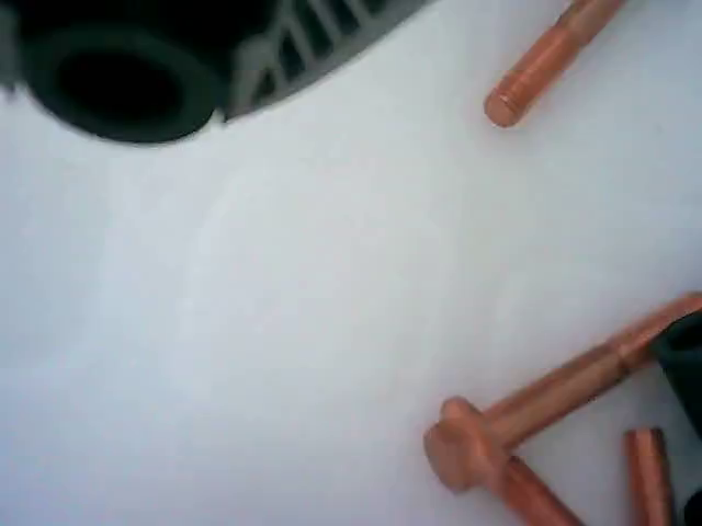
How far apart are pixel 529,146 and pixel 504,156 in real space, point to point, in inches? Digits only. 0.4
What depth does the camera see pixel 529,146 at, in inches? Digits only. 8.4
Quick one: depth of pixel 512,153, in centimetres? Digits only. 21.3
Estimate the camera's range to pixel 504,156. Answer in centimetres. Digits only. 21.3
